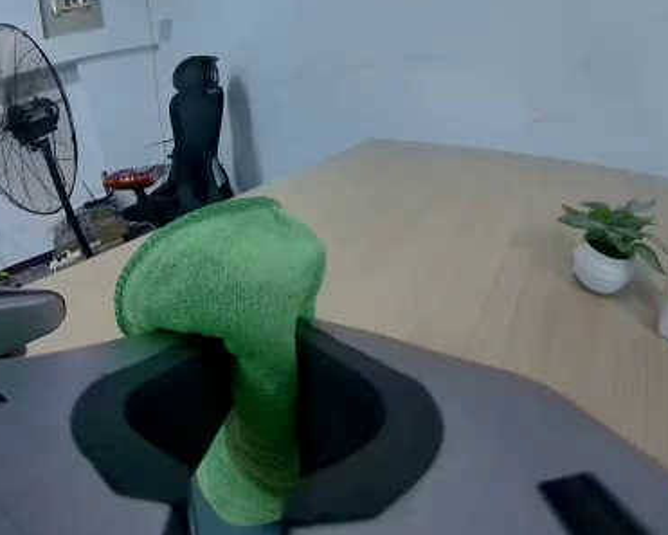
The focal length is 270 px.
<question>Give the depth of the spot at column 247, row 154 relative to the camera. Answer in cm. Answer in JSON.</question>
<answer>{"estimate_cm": 142.6}</answer>
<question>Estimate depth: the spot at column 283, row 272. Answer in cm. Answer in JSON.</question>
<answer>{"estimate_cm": 9.9}</answer>
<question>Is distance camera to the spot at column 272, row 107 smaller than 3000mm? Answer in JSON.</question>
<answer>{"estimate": true}</answer>
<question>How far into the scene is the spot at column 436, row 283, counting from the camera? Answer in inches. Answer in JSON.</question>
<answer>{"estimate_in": 10.9}</answer>
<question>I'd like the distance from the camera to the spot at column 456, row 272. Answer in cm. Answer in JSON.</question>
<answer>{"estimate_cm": 28.7}</answer>
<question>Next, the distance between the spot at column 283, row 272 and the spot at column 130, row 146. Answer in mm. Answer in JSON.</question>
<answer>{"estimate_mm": 2389}</answer>
